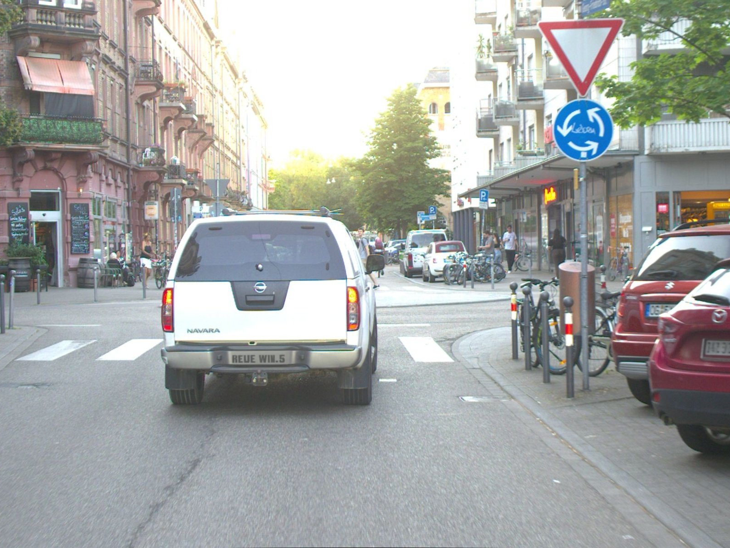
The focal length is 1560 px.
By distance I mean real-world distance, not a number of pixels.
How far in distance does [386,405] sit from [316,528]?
6.30 metres

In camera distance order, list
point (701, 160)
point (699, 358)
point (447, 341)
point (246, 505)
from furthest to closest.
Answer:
1. point (701, 160)
2. point (447, 341)
3. point (699, 358)
4. point (246, 505)

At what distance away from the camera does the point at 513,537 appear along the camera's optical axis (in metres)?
8.09

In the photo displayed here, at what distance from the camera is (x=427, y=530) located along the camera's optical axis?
8.21 metres

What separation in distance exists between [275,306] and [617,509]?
5001 mm

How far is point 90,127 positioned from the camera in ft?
161

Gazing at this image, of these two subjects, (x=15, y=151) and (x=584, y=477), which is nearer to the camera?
(x=584, y=477)

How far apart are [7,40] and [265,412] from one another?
3680 centimetres

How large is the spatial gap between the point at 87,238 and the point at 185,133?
96.0 feet

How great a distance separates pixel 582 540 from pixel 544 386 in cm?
781

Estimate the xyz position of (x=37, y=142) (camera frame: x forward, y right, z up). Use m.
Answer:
(47.61, -10.00, 3.98)

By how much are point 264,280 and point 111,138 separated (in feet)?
122

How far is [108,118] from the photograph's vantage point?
4974 centimetres

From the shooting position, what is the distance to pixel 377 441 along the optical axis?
1192 centimetres

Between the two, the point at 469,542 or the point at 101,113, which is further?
the point at 101,113

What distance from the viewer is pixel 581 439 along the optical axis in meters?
11.9

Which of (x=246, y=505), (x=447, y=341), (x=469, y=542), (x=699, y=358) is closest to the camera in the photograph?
(x=469, y=542)

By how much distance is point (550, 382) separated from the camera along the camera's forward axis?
52.8ft

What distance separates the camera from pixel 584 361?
661 inches

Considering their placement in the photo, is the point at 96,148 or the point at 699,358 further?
the point at 96,148

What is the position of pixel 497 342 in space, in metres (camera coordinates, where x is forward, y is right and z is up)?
(22.08, 1.88, -0.96)

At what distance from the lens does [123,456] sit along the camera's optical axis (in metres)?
11.1

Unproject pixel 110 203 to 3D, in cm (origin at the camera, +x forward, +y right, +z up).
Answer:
(5190, -845, 233)
